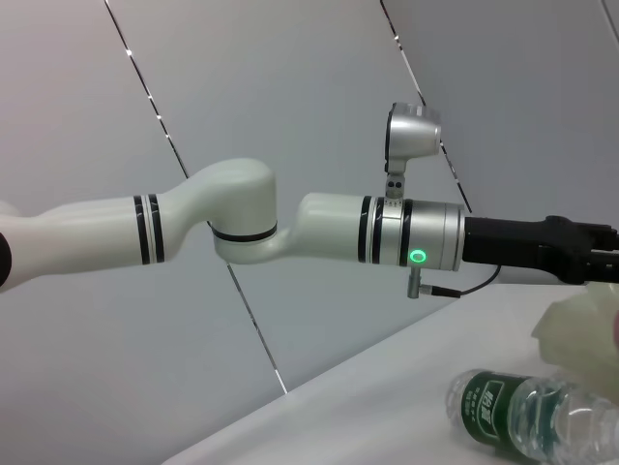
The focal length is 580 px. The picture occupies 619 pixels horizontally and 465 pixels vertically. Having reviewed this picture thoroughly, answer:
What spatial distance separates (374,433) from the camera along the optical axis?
24.56 inches

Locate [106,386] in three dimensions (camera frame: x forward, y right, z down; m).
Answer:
(0.841, -0.298, 0.216)

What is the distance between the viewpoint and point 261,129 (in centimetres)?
90.6

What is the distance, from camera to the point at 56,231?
17.82 inches

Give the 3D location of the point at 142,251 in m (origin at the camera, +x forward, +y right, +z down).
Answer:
(0.478, -0.141, 0.014)

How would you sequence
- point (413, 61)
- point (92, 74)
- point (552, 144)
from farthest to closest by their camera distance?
point (413, 61) > point (92, 74) > point (552, 144)

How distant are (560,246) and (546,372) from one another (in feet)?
0.596

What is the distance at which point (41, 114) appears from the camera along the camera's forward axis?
82.2 cm

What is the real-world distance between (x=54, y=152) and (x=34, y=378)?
1.029 feet

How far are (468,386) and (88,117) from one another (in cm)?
64.0

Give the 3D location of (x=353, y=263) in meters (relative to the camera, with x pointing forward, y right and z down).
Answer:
(0.941, 0.060, 0.048)

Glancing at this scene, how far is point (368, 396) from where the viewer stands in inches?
28.84

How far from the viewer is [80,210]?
0.468m

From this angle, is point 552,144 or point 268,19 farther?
point 268,19

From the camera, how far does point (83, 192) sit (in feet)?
2.741

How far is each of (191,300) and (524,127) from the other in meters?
0.527

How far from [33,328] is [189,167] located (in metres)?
0.312

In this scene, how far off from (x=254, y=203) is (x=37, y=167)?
0.466 metres

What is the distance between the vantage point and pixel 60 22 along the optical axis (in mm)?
832

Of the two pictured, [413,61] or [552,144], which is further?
[413,61]

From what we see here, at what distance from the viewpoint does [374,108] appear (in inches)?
37.52

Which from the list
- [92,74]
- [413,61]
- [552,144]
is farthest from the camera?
[413,61]

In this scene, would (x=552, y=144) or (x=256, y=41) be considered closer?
(x=552, y=144)
